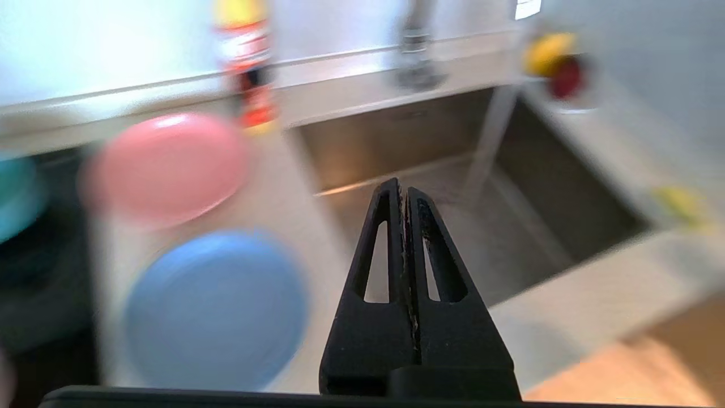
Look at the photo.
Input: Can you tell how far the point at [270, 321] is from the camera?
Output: That's 0.445 meters.
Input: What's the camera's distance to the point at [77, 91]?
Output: Roughly 0.574 meters.
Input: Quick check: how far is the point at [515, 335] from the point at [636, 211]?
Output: Roughly 0.365 meters in a straight line.
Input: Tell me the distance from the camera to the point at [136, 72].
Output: About 0.586 meters from the camera.
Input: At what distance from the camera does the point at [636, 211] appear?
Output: About 0.636 meters from the camera.
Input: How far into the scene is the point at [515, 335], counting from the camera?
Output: It's about 0.468 meters away.
